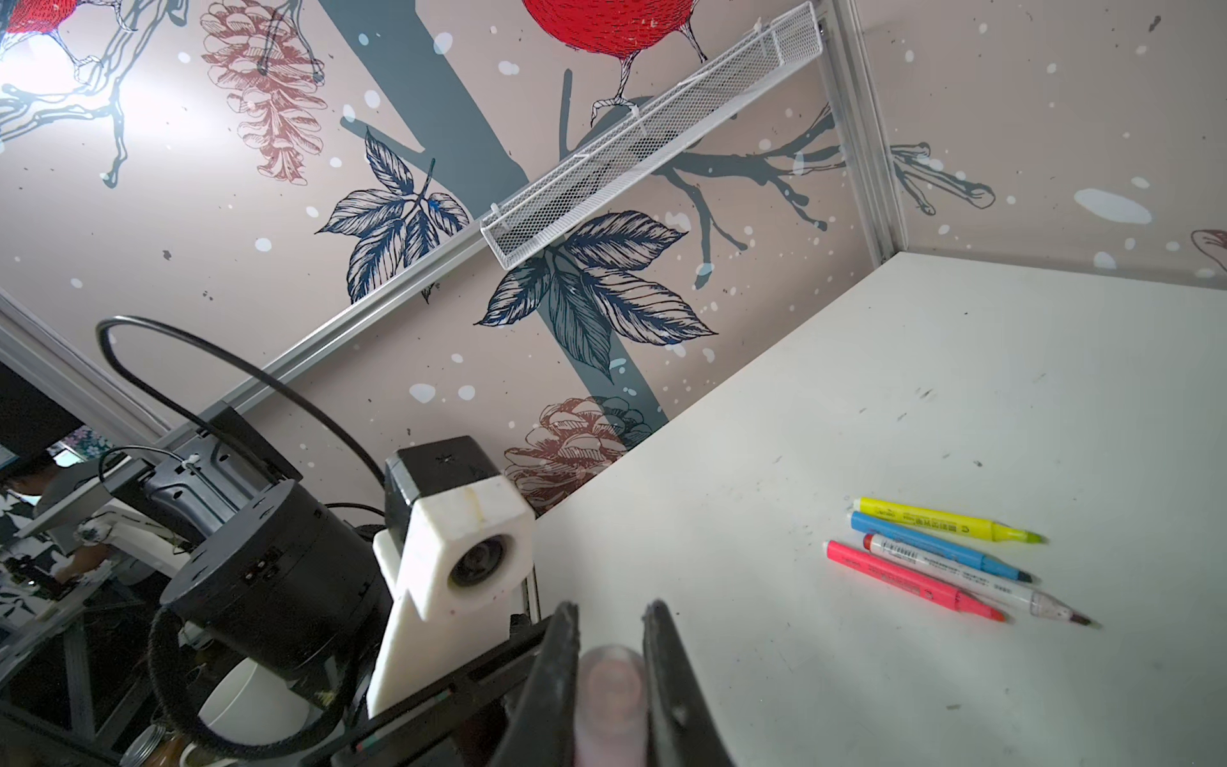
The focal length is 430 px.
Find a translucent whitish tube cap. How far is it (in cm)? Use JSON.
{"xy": [611, 677], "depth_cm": 7.1}
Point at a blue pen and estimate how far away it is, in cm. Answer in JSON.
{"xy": [866, 523], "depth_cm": 37.9}
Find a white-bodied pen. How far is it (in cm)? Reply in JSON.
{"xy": [1003, 589], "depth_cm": 29.6}
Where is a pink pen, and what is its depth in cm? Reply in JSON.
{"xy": [939, 592], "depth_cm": 31.5}
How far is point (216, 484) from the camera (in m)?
0.318
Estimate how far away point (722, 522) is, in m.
0.476
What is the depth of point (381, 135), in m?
0.520
